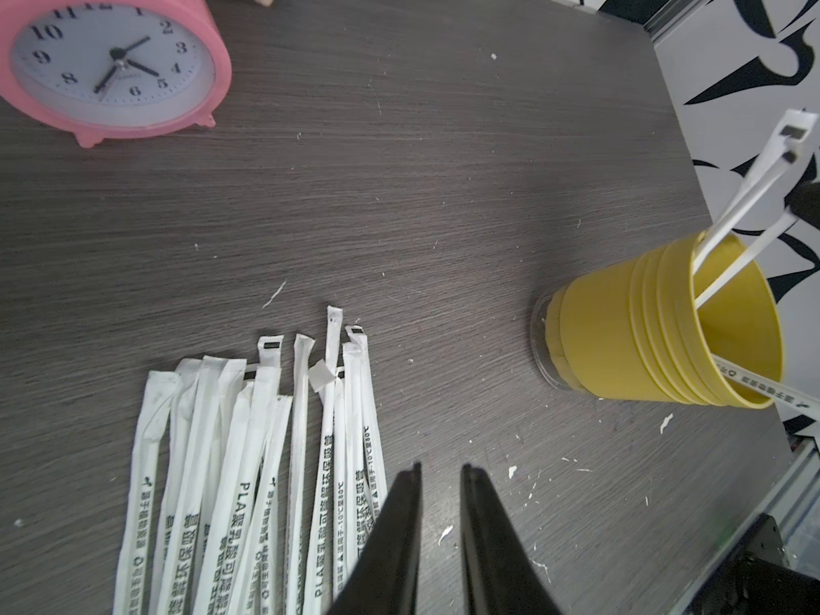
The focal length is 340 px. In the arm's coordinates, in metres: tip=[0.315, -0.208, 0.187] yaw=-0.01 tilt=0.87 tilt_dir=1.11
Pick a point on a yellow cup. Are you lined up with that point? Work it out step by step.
Yellow cup: at (633, 342)
Going straight down, the gripper lands at: (328, 439)
Error right in the image ≈ 0.188 m
Error up in the image ≈ 0.060 m
Image right, in the arm's axes = (cos(yaw), sin(yaw)) = (cos(-0.01), sin(-0.01)) = (1.000, -0.010)
Image up, in the arm's axes = (-sin(yaw), cos(yaw)) = (0.010, 1.000)
Move = error right × image right + error up × image up = 0.188 × (1.000, -0.010) + 0.060 × (0.010, 1.000) = (0.189, 0.058) m
New position = tip + move = (0.315, -0.208) + (0.189, 0.058) = (0.504, -0.150) m
Length of the move = √(0.189² + 0.058²) = 0.198 m
Lined up (within 0.02 m)? 0.198 ≥ 0.02, so no
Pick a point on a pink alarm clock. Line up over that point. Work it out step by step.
Pink alarm clock: at (114, 71)
Going straight down, the gripper lands at: (328, 439)
Error right in the image ≈ -0.136 m
Error up in the image ≈ 0.183 m
Image right, in the arm's axes = (cos(yaw), sin(yaw)) = (cos(-0.01), sin(-0.01)) = (1.000, -0.010)
Image up, in the arm's axes = (-sin(yaw), cos(yaw)) = (0.010, 1.000)
Move = error right × image right + error up × image up = -0.136 × (1.000, -0.010) + 0.183 × (0.010, 1.000) = (-0.134, 0.184) m
New position = tip + move = (0.315, -0.208) + (-0.134, 0.184) = (0.181, -0.024) m
Length of the move = √((-0.134)² + 0.184²) = 0.228 m
Already lined up (within 0.02 m)? 0.228 ≥ 0.02, so no
